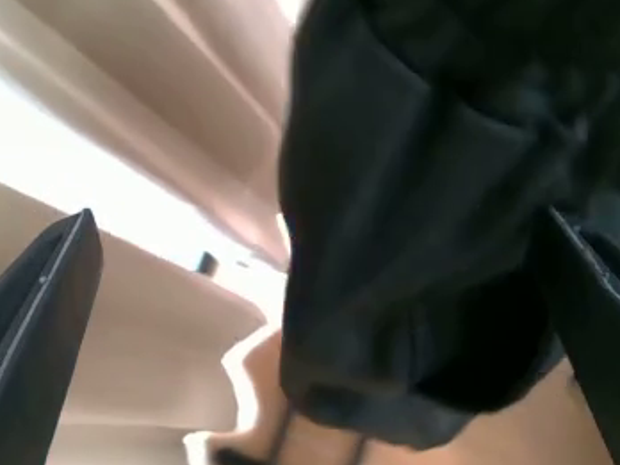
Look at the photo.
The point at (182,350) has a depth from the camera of 100.4 centimeters.
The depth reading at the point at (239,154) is 100.4 centimeters.
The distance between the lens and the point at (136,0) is 66.3 centimeters.
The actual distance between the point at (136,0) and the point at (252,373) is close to 82.7 centimeters.
